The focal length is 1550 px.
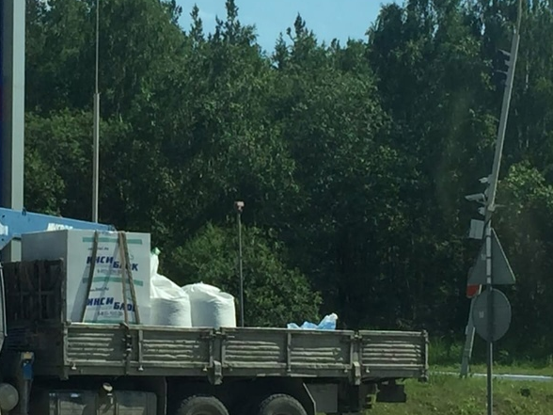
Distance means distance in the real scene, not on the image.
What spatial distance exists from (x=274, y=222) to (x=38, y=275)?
53.2 metres

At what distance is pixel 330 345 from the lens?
20630 millimetres

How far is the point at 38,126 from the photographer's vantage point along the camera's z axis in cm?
6715

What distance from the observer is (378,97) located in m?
77.4

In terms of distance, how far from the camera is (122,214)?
2713 inches

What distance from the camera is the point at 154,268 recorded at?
19.5m

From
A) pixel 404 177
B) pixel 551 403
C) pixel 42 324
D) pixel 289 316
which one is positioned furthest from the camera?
pixel 404 177

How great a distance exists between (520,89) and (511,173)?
5.75 m

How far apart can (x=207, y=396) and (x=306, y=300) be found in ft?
137

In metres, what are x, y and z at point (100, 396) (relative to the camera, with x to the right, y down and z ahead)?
(-2.07, 2.22, 18.10)

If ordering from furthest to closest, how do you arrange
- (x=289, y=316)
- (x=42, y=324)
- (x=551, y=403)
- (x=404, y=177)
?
(x=404, y=177) → (x=289, y=316) → (x=551, y=403) → (x=42, y=324)

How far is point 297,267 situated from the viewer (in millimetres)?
68339

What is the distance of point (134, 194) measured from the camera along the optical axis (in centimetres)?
6847

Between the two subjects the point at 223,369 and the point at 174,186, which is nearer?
the point at 223,369

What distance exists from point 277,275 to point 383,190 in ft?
41.9

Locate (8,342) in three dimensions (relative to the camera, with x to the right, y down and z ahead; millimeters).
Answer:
(-3100, 1562, 17790)

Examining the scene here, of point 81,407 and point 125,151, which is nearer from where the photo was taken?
point 81,407

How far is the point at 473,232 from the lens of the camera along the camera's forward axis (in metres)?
31.2

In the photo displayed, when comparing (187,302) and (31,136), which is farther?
(31,136)

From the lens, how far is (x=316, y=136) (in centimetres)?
7402

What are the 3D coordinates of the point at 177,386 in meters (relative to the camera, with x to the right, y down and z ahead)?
(-1.23, 2.22, 19.17)

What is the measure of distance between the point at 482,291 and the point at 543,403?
5.07 m

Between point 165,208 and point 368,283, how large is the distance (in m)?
10.8
